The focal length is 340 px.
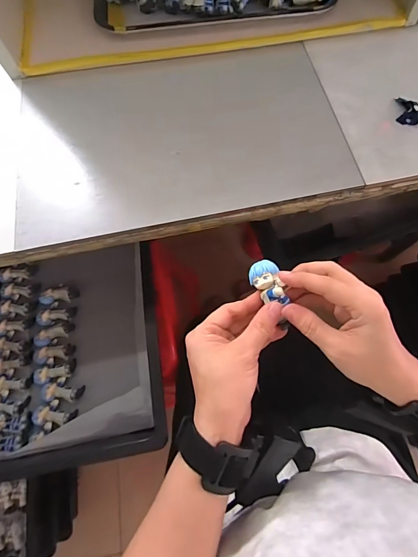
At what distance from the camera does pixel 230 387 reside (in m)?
0.278

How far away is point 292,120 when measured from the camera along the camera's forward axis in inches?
15.98

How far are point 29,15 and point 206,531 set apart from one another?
640mm

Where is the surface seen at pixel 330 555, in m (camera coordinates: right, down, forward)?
(0.083, 0.179, 0.249)

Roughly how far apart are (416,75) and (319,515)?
504mm

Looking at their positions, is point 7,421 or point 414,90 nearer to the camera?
point 414,90

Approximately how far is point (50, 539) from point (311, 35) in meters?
1.083

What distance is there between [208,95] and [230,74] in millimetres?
51

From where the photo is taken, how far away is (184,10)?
0.435 m

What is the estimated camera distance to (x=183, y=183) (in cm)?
39.6

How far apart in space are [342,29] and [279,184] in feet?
0.940

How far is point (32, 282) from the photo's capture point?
0.650 metres

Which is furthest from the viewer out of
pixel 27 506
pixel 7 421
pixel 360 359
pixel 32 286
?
pixel 27 506

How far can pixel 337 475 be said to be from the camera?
1.058 ft

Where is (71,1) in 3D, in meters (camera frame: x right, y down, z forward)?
(-0.200, -0.408, 0.456)

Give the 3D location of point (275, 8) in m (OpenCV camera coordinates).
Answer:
(0.096, -0.391, 0.428)

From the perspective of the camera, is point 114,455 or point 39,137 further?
point 114,455

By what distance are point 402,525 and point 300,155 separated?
351 mm

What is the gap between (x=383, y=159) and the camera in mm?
383

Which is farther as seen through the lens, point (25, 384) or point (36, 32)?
point (25, 384)

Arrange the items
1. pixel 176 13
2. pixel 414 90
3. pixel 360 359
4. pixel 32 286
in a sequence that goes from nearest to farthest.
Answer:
pixel 360 359
pixel 414 90
pixel 176 13
pixel 32 286

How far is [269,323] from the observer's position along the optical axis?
11.70 inches

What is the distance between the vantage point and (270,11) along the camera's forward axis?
43.1cm
